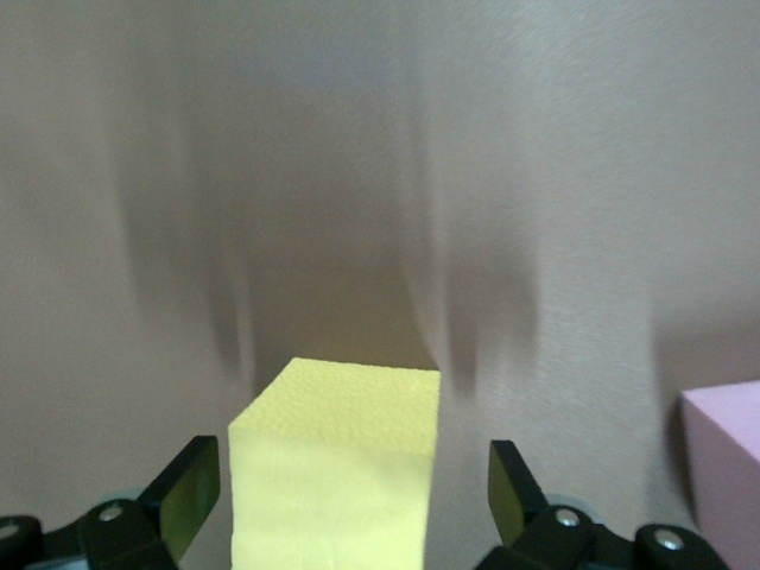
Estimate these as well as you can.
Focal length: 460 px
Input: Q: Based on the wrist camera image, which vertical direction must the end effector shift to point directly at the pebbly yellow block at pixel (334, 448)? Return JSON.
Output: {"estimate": "up"}
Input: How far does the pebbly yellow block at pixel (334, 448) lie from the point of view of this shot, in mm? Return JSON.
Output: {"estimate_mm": 124}
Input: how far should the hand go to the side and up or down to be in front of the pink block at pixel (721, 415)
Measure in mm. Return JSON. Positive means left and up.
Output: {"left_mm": -120, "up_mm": 23}
